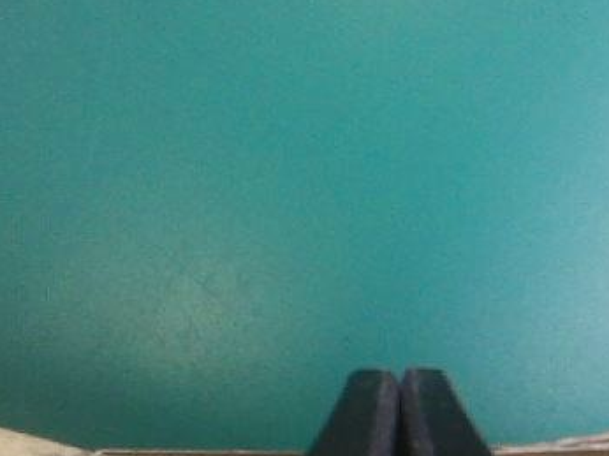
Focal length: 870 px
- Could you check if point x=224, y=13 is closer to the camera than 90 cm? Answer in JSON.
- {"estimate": true}
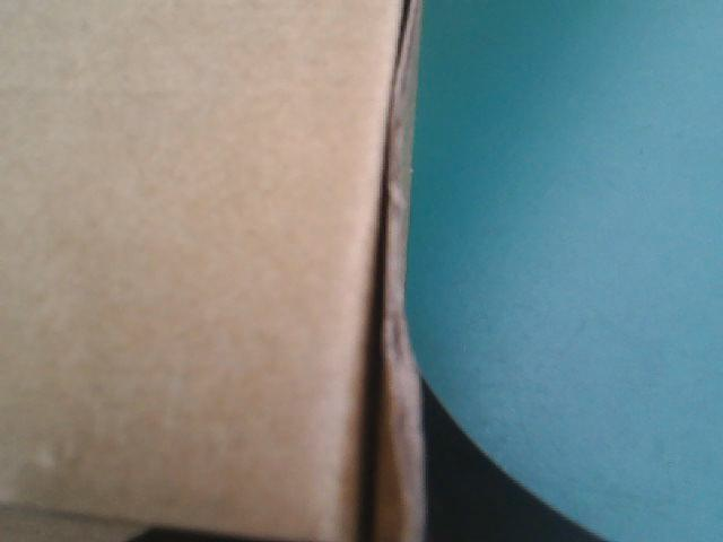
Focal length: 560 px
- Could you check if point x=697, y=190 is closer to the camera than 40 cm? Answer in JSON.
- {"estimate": true}
